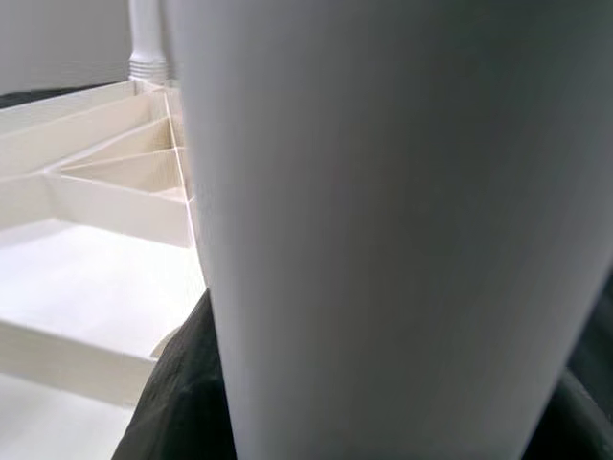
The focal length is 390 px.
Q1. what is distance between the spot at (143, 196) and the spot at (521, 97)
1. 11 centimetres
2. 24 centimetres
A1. 2. 24 centimetres

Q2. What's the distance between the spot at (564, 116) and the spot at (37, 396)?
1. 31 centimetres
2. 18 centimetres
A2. 2. 18 centimetres

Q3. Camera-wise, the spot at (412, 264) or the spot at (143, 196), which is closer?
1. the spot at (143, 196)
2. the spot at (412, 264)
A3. 2. the spot at (412, 264)

